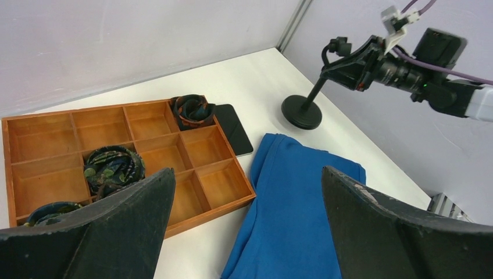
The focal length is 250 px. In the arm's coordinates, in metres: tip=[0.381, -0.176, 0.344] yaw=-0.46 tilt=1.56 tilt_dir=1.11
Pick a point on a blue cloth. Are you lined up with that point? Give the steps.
Blue cloth: pixel (283, 249)
Spot straight below the gripper: (181, 277)
Offset right in the image ≈ 0.167 m
Offset up in the image ≈ 0.049 m
Image right, in the arm's axes = (cos(yaw), sin(yaw)) = (cos(-0.46), sin(-0.46)) = (0.896, -0.444)
Image up, in the arm's axes = (-sin(yaw), cos(yaw)) = (0.444, 0.896)
Move = offset right · image right + offset up · image up = 0.167 · (0.896, -0.444) + 0.049 · (0.444, 0.896) = (0.171, -0.030) m
Goal = tip + move = (0.381, -0.176) + (0.171, -0.030) = (0.552, -0.206) m
Distance to move = √(0.171² + (-0.030)²) = 0.174 m
Lined up (within 0.02 m)? 0.174 ≥ 0.02, so no
